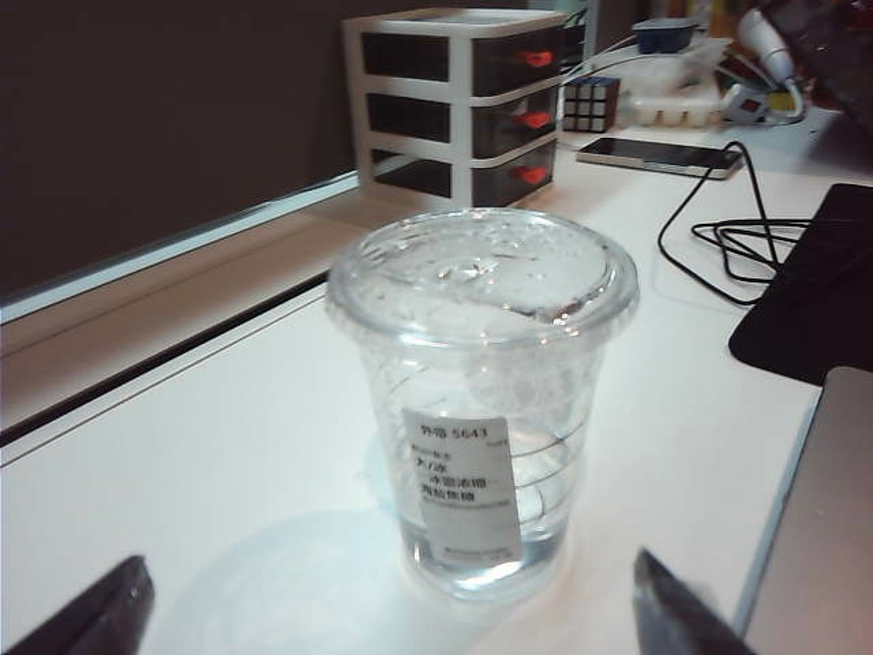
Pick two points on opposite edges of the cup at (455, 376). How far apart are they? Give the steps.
Physical size ≈ 13.0 cm
Edges: (404, 543), (507, 208)
Size in the image = √((507 − 404)² + (543 − 208)²) = 350 px
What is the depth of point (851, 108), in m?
0.606
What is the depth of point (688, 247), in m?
0.492
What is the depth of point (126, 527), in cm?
26.6
